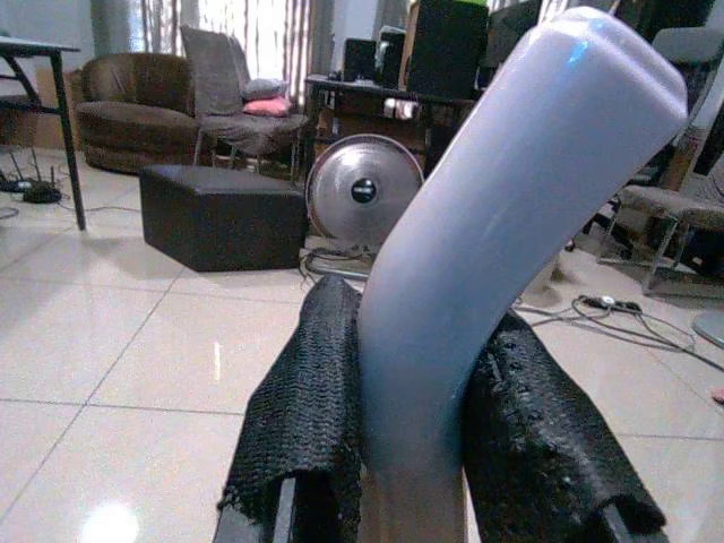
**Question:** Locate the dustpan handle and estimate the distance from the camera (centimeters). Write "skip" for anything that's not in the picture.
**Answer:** column 509, row 236, 6.4 centimetres

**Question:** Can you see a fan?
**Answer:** yes

